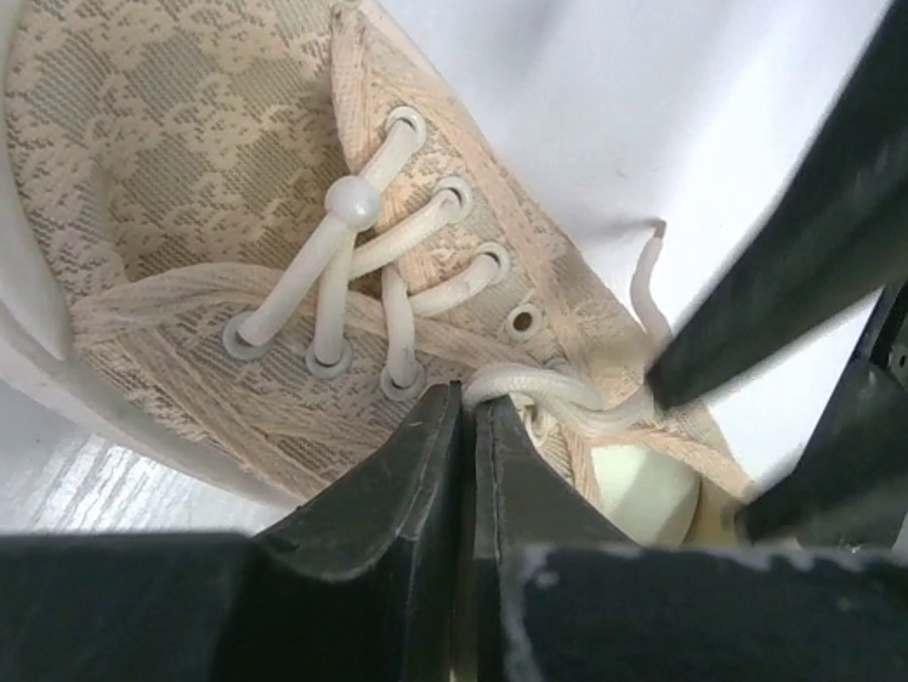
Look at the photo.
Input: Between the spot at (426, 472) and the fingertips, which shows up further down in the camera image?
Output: The spot at (426, 472) is further down in the camera image.
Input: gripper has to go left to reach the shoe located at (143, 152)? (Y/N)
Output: Y
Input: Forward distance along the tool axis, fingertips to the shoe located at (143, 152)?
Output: I'd say 19 millimeters.
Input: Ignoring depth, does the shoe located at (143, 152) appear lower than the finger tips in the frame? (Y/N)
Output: N.
